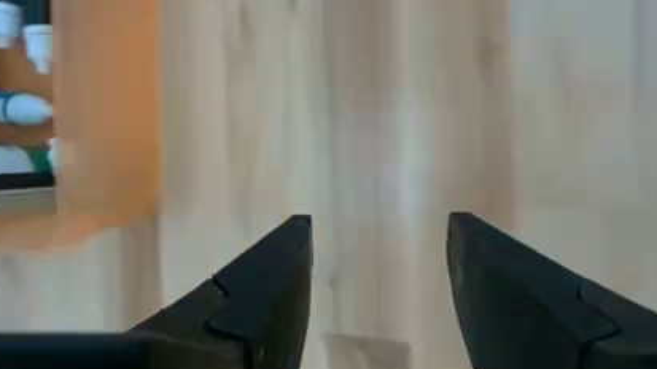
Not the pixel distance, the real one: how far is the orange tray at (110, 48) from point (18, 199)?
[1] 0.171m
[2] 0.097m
2
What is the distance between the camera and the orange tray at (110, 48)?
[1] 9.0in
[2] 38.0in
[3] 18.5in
1
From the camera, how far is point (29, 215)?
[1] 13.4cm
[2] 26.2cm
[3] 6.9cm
2
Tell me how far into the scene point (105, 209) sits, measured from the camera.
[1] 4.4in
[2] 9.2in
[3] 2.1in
2
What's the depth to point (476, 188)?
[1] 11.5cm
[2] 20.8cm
2
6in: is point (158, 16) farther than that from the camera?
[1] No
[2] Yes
2
